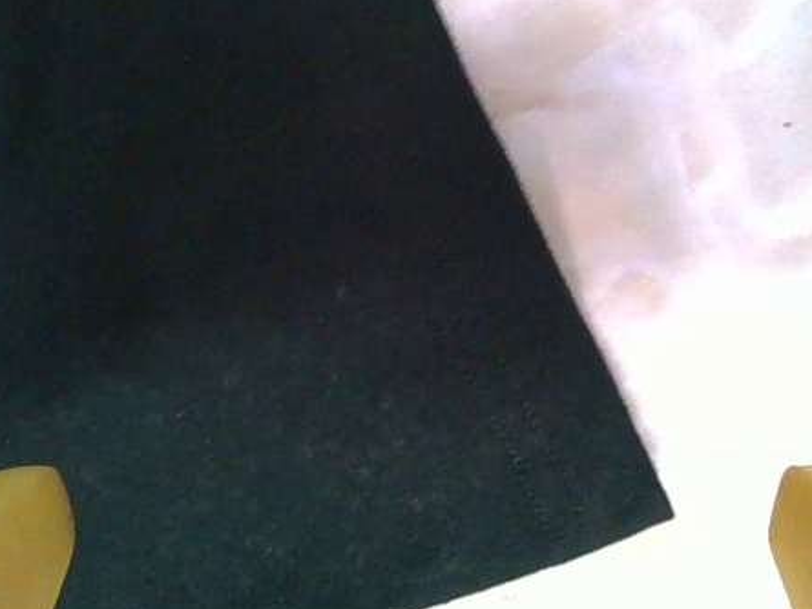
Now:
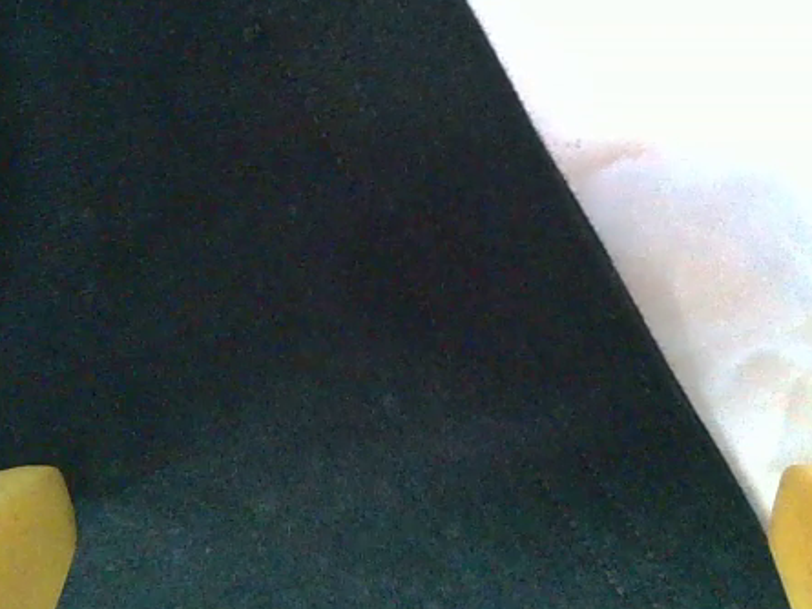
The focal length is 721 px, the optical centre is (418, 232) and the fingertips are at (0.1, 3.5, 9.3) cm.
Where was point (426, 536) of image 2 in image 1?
[363, 408]
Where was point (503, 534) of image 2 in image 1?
[425, 407]
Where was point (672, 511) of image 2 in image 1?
[560, 394]
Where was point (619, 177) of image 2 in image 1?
[536, 117]
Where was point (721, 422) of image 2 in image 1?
[600, 322]
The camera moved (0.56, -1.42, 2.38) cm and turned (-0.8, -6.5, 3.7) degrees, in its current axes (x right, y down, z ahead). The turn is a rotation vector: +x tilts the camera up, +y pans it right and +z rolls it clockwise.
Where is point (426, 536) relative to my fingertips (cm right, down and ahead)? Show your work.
In image 1: (363, 408)
Lens distortion: small
Corrected for the turn = (363, 408) rotated by (0.8, 6.5, -3.7) degrees = (456, 398)
Disparity in y = 398 − 536 = -138 px
Pixels from centre = 398 − 232 = 166 px
Depth = (focal length × move down − pixels from centre × move ahead) ÷ disparity = (721 × (-1.42) − 166 × 2.38) ÷ (-138) = (-1023.82 − 395.08) ÷ (-138) = -1418.9 ÷ (-138) = 10.3 cm
Right of the camera = (x − centre x) × depth ÷ focal length = (426 − 418) × 10.3 ÷ 721 = 0.1 cm
Down from the camera = (y − centre y) × depth ÷ focal length = (536 − 232) × 10.3 ÷ 721 = 4.3 cm
From the fingertips = (right, down, depth) − fingertips = (0.1, 4.3, 10.3) − (0.1, 3.5, 9.3) = (0.0, 0.8, 1.0) cm
Would the fingertips close on that exact spot? maybe
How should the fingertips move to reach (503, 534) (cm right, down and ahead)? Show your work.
In image 1: (425, 407)
Lens distortion: small
Corrected for the turn = (425, 407) rotated by (0.8, 6.5, -3.7) degrees = (518, 394)
Disparity in y = 394 − 534 = -140 px
Pixels from centre = 394 − 232 = 162 px
Depth = (focal length × move down − pixels from centre × move ahead) ÷ disparity = (721 × (-1.42) − 162 × 2.38) ÷ (-140) = (-1023.82 − 385.56) ÷ (-140) = -1409.38 ÷ (-140) = 10.1 cm
Right of the camera = (x − centre x) × depth ÷ focal length = (503 − 418) × 10.1 ÷ 721 = 1.2 cm
Down from the camera = (y − centre y) × depth ÷ focal length = (534 − 232) × 10.1 ÷ 721 = 4.2 cm
From the fingertips = (right, down, depth) − fingertips = (1.2, 4.2, 10.1) − (0.1, 3.5, 9.3) = (1.1, 0.7, 0.8) cm
Would the fingertips close on that exact spot? maybe
